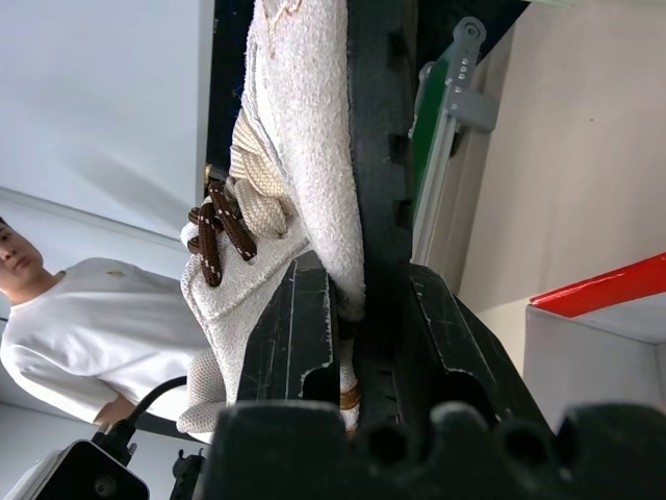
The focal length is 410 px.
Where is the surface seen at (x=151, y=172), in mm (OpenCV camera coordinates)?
(-494, -214, 1138)

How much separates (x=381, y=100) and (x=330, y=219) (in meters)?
0.022

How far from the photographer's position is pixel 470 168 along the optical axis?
530 millimetres

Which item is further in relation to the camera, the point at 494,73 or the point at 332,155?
the point at 494,73

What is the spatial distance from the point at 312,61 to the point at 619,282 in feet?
0.551

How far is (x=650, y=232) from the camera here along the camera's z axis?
0.256 m

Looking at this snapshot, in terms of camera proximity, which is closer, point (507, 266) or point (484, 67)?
point (507, 266)

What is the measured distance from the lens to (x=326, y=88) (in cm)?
7.0

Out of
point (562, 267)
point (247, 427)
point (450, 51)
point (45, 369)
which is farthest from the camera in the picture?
point (45, 369)

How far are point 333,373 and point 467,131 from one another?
511 mm

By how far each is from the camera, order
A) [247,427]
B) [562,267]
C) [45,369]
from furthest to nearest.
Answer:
1. [45,369]
2. [562,267]
3. [247,427]

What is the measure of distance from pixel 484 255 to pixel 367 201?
406 mm

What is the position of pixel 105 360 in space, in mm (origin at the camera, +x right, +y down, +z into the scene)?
(-579, 289, 1054)

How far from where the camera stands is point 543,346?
225mm

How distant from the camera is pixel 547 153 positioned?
1.269ft

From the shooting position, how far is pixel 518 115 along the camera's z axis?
457 millimetres

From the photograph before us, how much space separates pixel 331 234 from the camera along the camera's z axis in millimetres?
74

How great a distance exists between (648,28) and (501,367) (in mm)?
374

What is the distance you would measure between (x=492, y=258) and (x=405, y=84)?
391mm

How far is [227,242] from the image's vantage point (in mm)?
125

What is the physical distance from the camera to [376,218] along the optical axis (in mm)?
72

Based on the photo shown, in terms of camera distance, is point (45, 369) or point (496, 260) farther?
point (45, 369)

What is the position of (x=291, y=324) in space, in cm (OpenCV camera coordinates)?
(-0.6, 1.2, 6.6)
